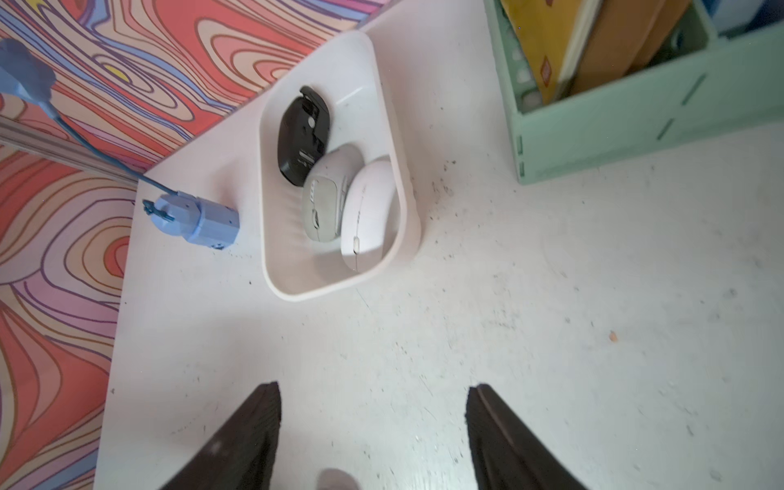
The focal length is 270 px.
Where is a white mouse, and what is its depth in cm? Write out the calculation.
Location: (371, 196)
Edge pixels: (354, 270), (380, 159)
Size in pixels = sqrt((380 - 354)^2 + (270 - 159)^2) = 114 px
Physical size ≈ 11.3 cm
Depth = focal length * physical size / size in pixels = 270 * 11.3 / 114 = 26.8 cm
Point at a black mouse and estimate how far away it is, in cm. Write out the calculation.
Location: (303, 135)
Edge pixels: (279, 132), (327, 140)
Size in pixels = sqrt((327 - 279)^2 + (140 - 132)^2) = 49 px
Physical size ≈ 5.6 cm
Depth = focal length * physical size / size in pixels = 270 * 5.6 / 49 = 30.9 cm
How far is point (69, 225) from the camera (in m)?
0.581
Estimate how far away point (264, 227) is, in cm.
29.4
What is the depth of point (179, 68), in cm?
44.4
